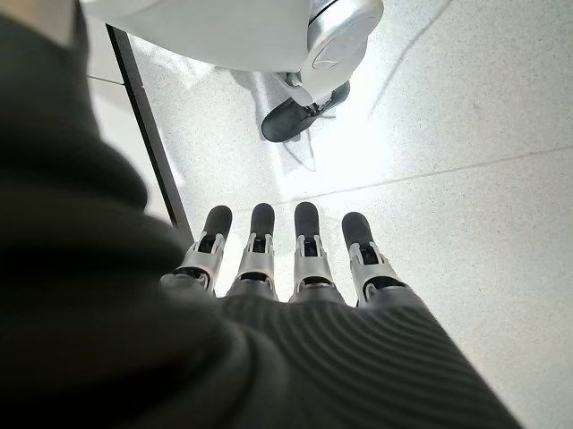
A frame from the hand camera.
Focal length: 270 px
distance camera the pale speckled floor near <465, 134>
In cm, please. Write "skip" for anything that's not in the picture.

~47.5 cm

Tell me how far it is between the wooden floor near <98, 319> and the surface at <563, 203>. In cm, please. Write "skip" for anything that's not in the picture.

skip

